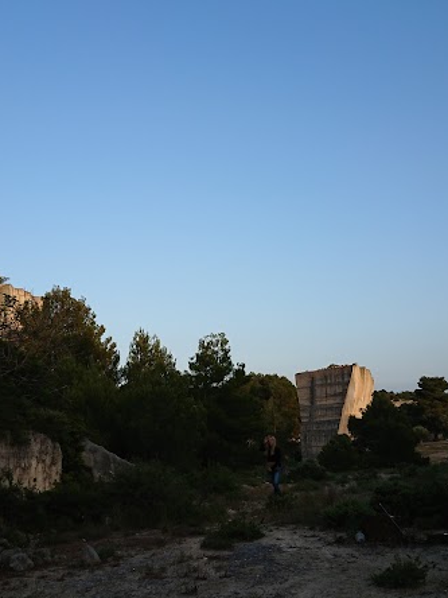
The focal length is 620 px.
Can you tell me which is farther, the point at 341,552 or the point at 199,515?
the point at 199,515

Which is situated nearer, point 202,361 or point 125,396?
point 125,396

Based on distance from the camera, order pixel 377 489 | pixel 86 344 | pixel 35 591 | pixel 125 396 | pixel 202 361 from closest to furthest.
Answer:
pixel 35 591 → pixel 377 489 → pixel 125 396 → pixel 202 361 → pixel 86 344

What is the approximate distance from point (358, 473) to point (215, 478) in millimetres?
7949

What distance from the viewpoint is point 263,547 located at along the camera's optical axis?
11.2 meters

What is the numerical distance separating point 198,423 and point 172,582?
15251mm

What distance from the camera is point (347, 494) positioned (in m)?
18.0

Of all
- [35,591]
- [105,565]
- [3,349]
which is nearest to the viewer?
[35,591]

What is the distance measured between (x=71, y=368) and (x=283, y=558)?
54.0 ft

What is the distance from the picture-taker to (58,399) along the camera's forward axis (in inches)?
656

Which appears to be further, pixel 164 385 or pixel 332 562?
pixel 164 385

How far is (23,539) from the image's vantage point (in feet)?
36.8

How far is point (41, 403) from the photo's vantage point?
15.8m

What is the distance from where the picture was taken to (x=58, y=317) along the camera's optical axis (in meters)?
22.5

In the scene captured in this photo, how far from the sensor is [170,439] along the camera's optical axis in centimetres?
2121

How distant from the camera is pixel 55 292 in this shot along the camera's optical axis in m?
42.0

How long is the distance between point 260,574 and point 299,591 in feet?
3.75

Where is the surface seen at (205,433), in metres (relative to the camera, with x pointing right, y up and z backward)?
(-0.88, -6.23, -28.65)

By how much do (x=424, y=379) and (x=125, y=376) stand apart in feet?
87.5

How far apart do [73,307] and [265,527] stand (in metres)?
29.2

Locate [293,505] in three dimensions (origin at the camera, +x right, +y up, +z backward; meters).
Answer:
(1.69, -5.03, -15.07)

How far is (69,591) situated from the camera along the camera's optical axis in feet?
27.9

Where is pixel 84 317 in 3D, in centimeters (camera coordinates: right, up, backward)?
(-930, -123, -4083)
